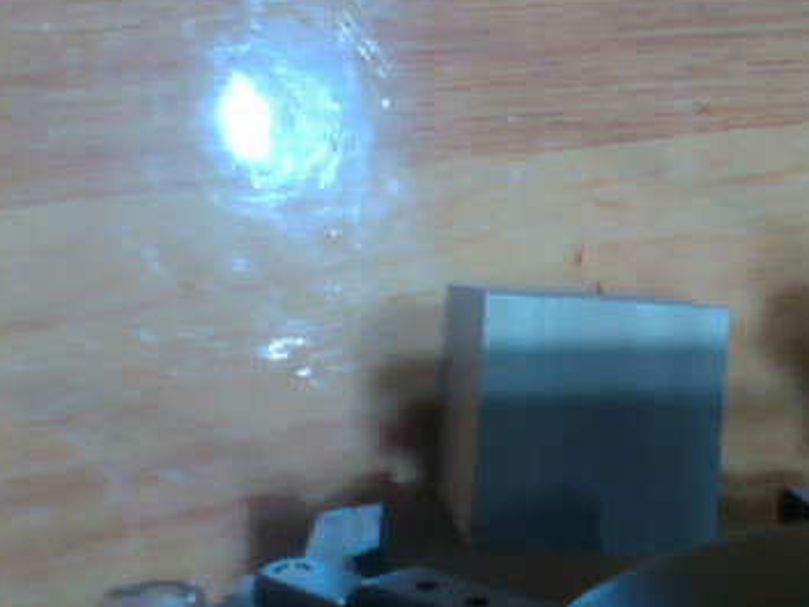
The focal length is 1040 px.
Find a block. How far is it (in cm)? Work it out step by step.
Position in the image: (587, 373)
Endpoints: (573, 553), (588, 294)
Apparent size = √((588 - 573)² + (553 - 294)²) = 259 px
Real size ≈ 6.1 cm
Depth = focal length · real size / apparent size = 1040 · 6.1 / 259 = 24.5 cm
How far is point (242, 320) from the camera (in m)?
0.297
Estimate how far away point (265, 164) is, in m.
0.296
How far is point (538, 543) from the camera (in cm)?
24.5
